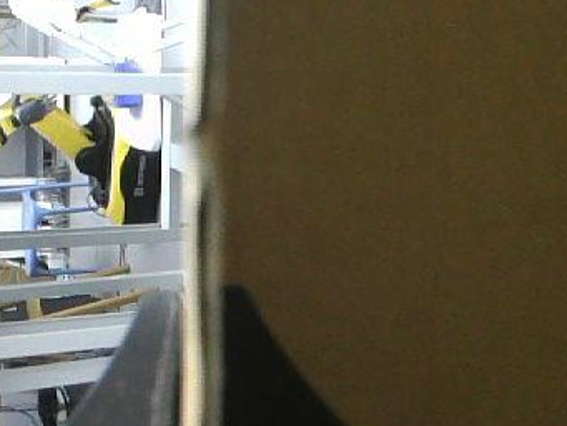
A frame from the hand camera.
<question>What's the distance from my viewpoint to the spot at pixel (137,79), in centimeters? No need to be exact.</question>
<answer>175 centimeters</answer>
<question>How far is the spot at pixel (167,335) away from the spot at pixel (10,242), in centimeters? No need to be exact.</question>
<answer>284 centimeters</answer>
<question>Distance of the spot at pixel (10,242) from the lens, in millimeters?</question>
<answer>2782 millimeters</answer>
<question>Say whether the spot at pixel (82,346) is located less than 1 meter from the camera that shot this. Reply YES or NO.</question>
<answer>NO</answer>
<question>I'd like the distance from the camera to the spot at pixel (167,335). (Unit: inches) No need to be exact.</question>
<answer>4 inches</answer>
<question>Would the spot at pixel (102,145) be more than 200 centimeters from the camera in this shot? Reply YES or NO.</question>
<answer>YES</answer>
